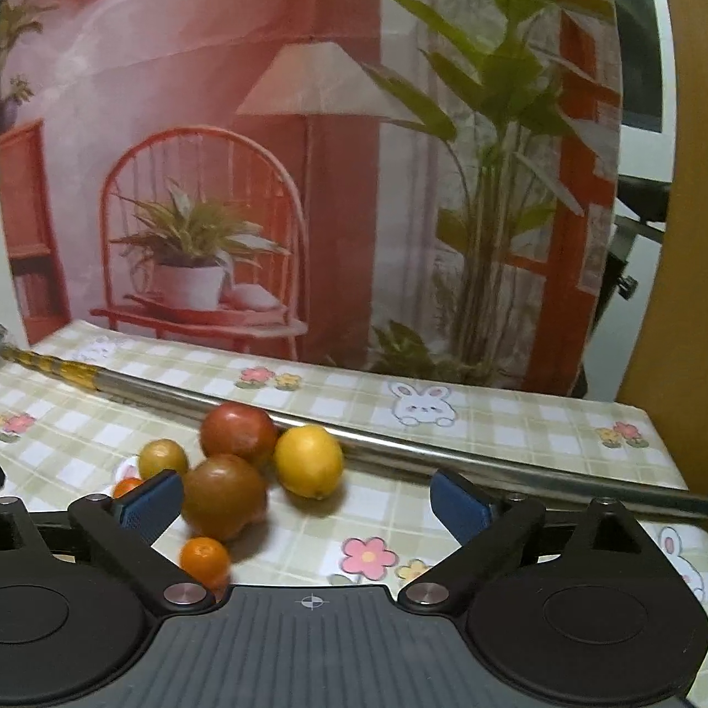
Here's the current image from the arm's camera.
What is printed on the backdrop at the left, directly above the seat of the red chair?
It is a green leafy plant in a white pot.
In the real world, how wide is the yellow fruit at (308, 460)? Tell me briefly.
Around 58 mm, I'd say.
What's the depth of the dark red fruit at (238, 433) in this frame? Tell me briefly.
The dark red fruit at (238, 433) sits about 338 mm away.
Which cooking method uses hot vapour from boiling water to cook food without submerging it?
Steaming
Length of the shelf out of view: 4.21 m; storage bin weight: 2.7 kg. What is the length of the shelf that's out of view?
4.21 m
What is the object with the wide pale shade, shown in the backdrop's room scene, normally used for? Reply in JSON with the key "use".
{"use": "lighting a room"}
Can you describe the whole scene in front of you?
I see a small group of round fruits on a checkered tablecloth decorated with rabbits and flowers, with a long metal tube lying behind them. A backdrop printed with a room scene hangs at the back, and my two gripper fingers are open in the foreground.
